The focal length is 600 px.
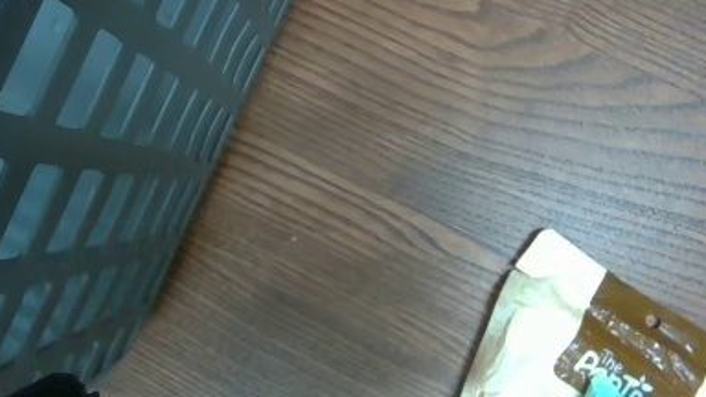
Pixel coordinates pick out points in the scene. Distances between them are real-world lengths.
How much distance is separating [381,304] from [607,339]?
120 mm

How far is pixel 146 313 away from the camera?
0.330 meters

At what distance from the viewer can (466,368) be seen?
323mm

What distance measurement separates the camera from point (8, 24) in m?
0.126

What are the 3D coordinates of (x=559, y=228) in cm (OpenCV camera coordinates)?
(11.3, 1.7, 32.0)

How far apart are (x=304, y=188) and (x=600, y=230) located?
0.164 meters

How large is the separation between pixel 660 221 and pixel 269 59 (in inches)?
9.22

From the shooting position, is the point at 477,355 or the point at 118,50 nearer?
the point at 118,50

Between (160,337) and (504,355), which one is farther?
(160,337)

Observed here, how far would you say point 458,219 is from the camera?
12.84 inches

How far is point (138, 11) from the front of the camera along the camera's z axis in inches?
6.80

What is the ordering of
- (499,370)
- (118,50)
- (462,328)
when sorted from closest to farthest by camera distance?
(118,50) < (499,370) < (462,328)

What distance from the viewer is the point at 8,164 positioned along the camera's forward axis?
14.8 centimetres

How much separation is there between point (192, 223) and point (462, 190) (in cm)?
15.3

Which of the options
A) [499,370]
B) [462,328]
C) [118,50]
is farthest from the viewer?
[462,328]

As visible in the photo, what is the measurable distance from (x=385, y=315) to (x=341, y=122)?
0.110m

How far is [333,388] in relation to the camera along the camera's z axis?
33.0 centimetres

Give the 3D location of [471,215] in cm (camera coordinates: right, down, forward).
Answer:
(6.5, 1.0, 32.5)

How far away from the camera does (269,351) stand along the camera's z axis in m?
0.334

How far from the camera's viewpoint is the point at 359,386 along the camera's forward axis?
0.328 meters

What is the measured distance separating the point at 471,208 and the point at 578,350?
92 millimetres

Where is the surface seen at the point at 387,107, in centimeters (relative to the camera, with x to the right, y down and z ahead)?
(1.9, -5.1, 33.3)
